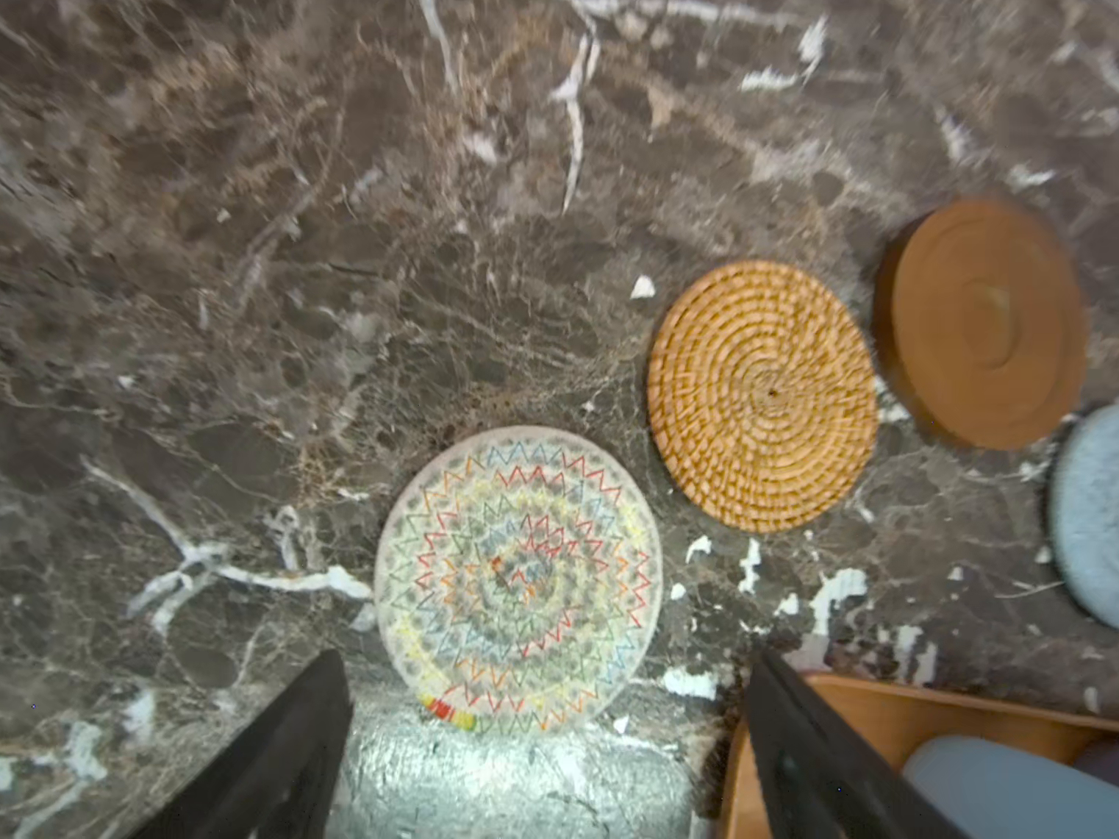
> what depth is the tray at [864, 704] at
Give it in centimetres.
20.8 centimetres
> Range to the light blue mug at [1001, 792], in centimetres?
18.0 centimetres
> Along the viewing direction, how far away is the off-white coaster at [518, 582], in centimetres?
18.4 centimetres
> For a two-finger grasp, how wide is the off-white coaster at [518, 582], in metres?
0.108 metres
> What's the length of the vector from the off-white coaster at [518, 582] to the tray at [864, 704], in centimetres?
15.7 centimetres
